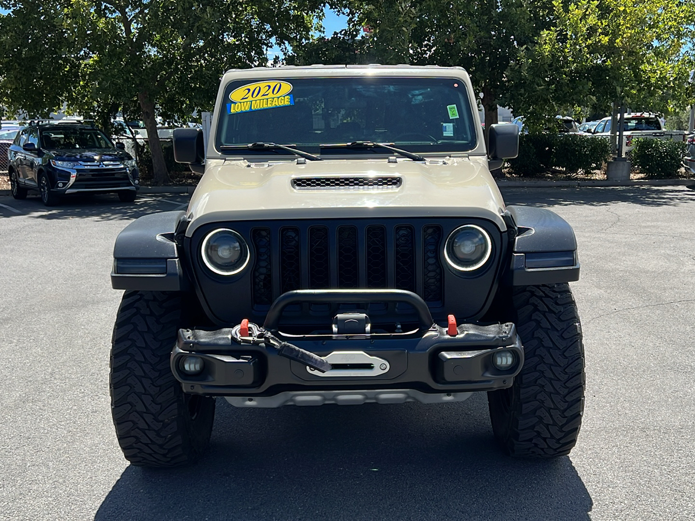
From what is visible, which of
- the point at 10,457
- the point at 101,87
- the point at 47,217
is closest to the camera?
the point at 10,457

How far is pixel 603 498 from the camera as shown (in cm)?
349

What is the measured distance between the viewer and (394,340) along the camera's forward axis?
317 centimetres

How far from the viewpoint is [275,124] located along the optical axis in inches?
189

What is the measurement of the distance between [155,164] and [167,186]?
904 millimetres

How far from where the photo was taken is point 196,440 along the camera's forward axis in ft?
12.5

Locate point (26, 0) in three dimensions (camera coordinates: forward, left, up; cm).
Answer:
(1724, 675, 547)

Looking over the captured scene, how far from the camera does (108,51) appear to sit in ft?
56.7

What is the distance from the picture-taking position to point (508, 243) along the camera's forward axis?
11.6 ft

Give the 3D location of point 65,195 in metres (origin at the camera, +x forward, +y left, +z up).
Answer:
(17.64, 6.07, 1.39)

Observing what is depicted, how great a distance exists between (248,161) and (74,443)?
1760 millimetres

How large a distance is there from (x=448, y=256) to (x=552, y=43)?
1513cm

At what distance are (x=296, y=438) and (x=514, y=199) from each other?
13210 mm

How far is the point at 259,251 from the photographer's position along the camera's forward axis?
351 cm

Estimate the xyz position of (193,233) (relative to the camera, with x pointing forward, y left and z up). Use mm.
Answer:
(3490, 656, 115)

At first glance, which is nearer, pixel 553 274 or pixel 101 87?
pixel 553 274

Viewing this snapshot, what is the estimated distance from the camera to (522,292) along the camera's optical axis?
367 cm

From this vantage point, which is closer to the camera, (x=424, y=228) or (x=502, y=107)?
(x=424, y=228)

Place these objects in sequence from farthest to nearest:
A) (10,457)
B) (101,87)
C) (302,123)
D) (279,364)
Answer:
1. (101,87)
2. (302,123)
3. (10,457)
4. (279,364)

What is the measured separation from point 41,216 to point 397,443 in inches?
466

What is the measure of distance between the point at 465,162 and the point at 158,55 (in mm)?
15477

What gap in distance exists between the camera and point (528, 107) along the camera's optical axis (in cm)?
1856

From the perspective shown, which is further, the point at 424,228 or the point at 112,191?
the point at 112,191
